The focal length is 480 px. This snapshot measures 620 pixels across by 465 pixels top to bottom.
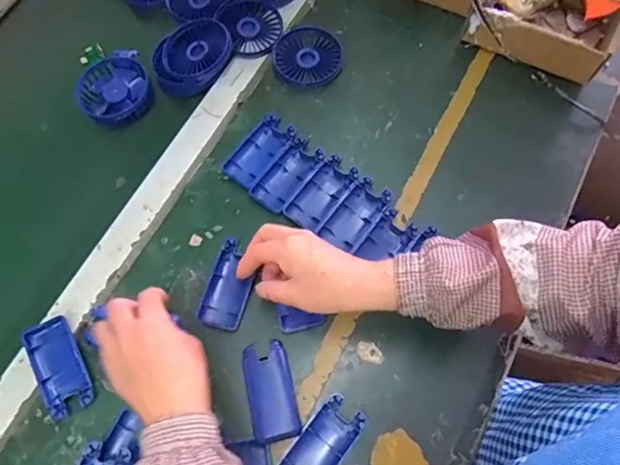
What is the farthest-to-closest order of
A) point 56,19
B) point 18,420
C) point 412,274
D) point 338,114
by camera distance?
point 56,19
point 338,114
point 18,420
point 412,274

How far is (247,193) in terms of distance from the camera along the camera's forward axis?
1.802 feet

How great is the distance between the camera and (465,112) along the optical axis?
1.891 feet

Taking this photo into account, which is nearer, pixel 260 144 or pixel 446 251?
pixel 446 251

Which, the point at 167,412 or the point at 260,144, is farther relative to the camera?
the point at 260,144

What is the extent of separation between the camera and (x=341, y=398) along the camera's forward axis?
45.8cm

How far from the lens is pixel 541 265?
371 mm

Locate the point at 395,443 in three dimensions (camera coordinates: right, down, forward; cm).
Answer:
(8.0, 19.8, 45.2)

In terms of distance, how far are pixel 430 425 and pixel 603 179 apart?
60.3 cm

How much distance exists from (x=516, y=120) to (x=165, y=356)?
1.518ft

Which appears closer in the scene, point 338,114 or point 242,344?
point 242,344

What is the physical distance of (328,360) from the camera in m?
0.482

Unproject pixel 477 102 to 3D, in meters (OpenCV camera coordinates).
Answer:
(0.200, -0.155, 0.575)

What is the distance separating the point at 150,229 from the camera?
1.765 ft

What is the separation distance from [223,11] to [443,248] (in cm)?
44.4

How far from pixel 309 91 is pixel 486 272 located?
336 millimetres

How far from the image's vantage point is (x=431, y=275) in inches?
14.98

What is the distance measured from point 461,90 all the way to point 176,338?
0.438m

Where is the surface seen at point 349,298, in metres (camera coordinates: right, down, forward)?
(0.033, 0.054, 0.395)

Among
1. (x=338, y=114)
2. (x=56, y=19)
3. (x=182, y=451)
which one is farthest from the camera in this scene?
(x=56, y=19)

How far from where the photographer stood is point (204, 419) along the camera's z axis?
0.369m

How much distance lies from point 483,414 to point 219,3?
0.581 metres

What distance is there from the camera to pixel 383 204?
0.531m
